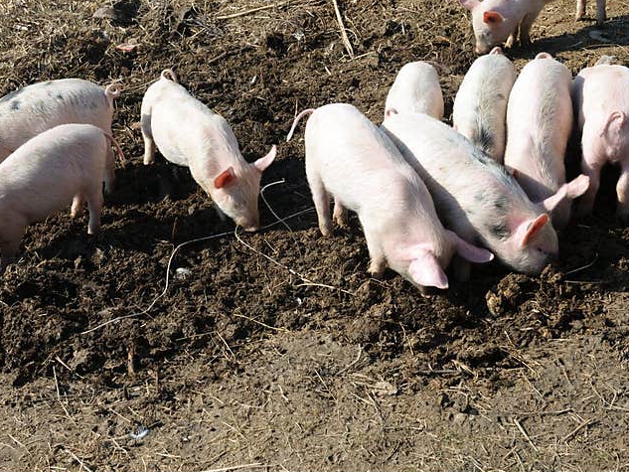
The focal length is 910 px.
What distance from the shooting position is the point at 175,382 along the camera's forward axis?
4.95m

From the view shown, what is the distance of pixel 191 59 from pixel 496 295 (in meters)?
3.83

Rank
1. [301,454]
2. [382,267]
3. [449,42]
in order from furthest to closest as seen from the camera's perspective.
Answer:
[449,42], [382,267], [301,454]

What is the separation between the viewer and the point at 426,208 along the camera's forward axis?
5174 millimetres

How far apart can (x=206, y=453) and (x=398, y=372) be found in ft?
3.62

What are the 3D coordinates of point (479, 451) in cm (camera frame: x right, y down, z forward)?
(79, 103, 436)

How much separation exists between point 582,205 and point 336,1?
3721mm

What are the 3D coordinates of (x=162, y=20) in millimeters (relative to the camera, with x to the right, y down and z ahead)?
(-1377, -1953, 8218)

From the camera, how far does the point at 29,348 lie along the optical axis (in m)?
5.15

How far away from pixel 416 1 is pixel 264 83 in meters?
1.99

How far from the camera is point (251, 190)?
5839mm

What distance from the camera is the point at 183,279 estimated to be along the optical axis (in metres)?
5.56

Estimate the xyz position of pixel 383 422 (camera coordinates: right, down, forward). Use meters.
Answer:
(0.34, 0.93, 4.56)

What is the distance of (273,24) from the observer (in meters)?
8.20

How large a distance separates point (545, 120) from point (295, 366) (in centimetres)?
222

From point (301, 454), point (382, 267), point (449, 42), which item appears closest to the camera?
point (301, 454)

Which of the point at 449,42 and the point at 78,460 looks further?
the point at 449,42

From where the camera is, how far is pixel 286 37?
8.01 meters

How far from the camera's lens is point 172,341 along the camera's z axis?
16.9ft

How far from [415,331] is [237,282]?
1146 millimetres

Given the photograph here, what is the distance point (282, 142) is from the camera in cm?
679

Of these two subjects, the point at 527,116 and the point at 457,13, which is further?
the point at 457,13
